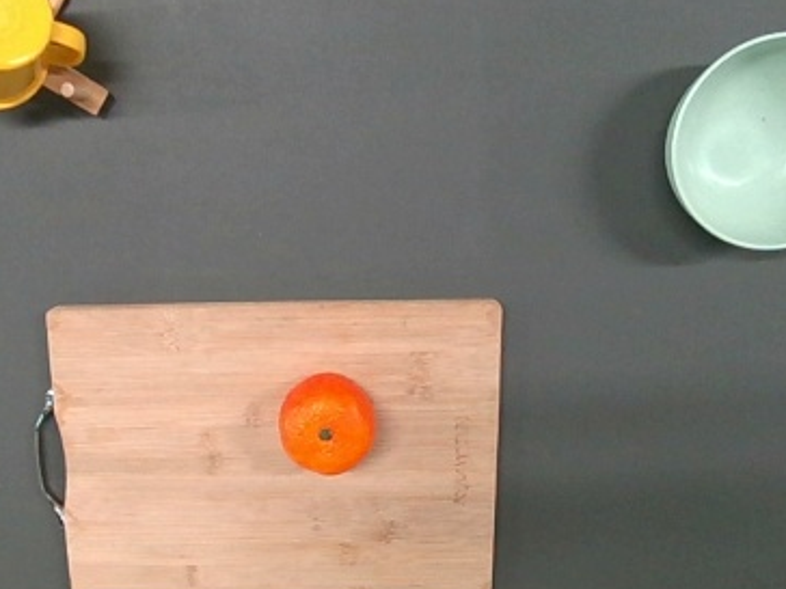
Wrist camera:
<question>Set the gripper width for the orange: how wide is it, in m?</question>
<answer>0.066 meters</answer>
